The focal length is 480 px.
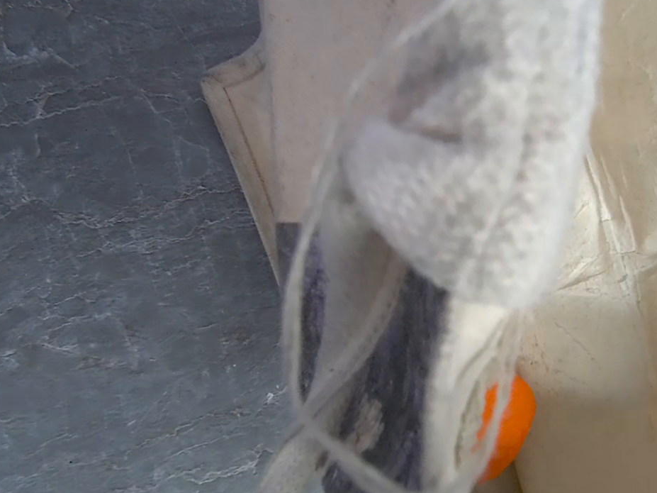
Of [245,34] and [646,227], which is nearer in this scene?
[646,227]

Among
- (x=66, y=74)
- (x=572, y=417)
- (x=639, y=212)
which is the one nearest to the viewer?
(x=639, y=212)

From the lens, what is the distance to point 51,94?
12.31 inches

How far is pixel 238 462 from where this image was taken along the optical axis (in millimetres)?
295

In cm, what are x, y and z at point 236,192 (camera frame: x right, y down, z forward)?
(-5.2, -3.0, 31.7)

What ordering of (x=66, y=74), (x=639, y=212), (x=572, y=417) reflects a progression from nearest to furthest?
(x=639, y=212) < (x=572, y=417) < (x=66, y=74)

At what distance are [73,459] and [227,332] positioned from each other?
0.098 m

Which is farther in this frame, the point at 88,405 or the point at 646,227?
the point at 88,405

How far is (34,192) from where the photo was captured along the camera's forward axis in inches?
11.99

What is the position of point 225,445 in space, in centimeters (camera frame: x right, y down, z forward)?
(-5.7, 11.0, 29.6)

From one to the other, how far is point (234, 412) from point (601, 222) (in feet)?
0.812

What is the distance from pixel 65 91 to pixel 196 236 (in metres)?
0.100

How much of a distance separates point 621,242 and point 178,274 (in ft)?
0.875

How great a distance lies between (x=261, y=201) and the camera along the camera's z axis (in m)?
0.315

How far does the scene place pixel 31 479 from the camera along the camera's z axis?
28.5 centimetres

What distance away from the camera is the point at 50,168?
30.7 cm

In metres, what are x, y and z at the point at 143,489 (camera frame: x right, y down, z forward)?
(-0.099, 0.128, 0.289)

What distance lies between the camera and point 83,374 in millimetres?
294

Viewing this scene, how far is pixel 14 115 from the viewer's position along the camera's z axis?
0.309 metres

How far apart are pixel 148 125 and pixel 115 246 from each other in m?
0.069

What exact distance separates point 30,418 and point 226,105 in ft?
0.632

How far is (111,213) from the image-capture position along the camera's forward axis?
12.09 inches

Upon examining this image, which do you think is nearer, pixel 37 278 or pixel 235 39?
pixel 37 278
